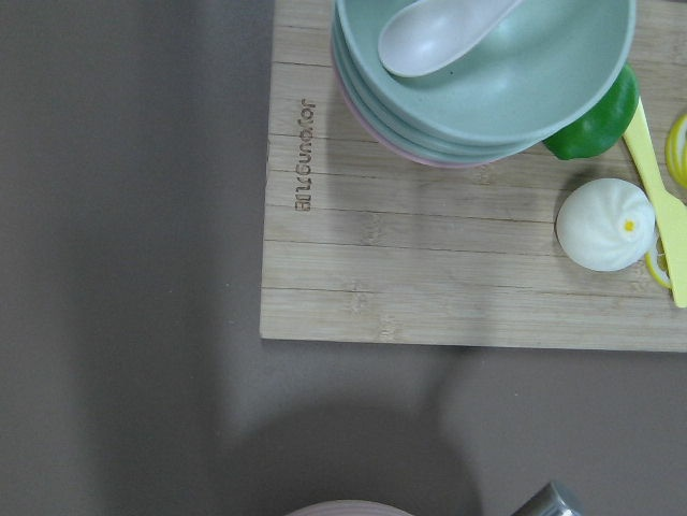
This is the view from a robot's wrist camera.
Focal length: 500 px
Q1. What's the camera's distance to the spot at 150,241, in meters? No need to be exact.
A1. 0.33 metres

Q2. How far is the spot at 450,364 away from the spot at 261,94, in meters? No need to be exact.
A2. 0.23 metres

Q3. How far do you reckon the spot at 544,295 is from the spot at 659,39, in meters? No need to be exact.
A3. 0.19 metres

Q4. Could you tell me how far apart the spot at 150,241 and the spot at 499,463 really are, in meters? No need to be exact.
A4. 0.29 metres

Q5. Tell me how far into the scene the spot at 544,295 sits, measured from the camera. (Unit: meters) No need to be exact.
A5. 0.34 metres

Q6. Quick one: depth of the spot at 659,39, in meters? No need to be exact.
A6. 0.34 metres

